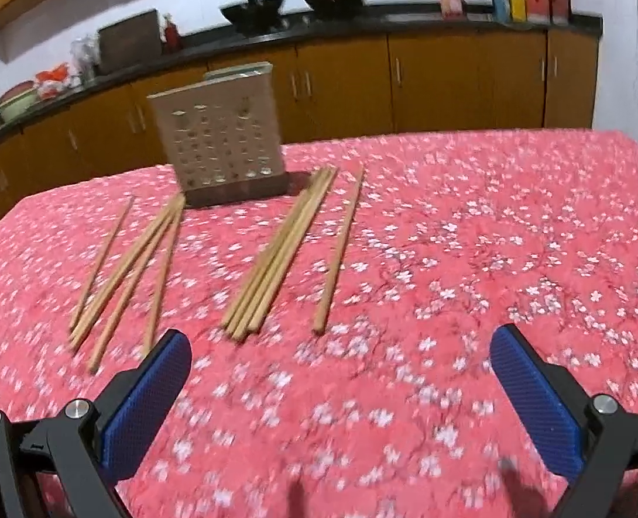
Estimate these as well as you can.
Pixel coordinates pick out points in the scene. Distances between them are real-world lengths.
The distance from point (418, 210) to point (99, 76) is 84.5 in.
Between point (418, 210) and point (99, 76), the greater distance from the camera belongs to point (99, 76).
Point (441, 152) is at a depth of 17.8 in.
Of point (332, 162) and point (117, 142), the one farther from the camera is point (117, 142).
